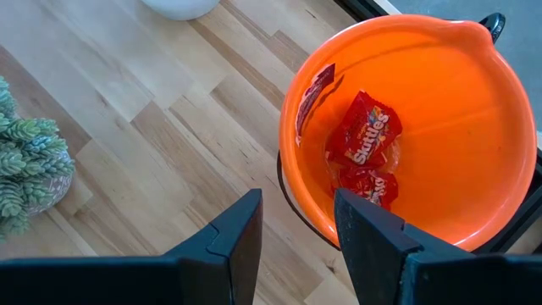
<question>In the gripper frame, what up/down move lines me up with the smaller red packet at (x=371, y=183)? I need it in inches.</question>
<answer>Down by 2.9in.</answer>
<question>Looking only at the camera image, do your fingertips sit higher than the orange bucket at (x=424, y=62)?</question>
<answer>No.</answer>
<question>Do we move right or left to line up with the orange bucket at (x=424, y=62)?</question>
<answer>Right.</answer>
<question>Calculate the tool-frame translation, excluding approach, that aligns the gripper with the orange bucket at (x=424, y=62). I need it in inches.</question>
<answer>Right by 4.1in, then up by 1.9in.</answer>
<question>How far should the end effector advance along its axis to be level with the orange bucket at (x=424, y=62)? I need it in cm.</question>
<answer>12.6cm.</answer>
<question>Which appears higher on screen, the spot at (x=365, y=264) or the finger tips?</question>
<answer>The finger tips.</answer>
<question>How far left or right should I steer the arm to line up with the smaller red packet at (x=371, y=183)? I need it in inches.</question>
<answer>Right by 3.4in.</answer>
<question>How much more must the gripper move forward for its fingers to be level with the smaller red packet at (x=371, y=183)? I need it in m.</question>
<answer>0.157m.</answer>
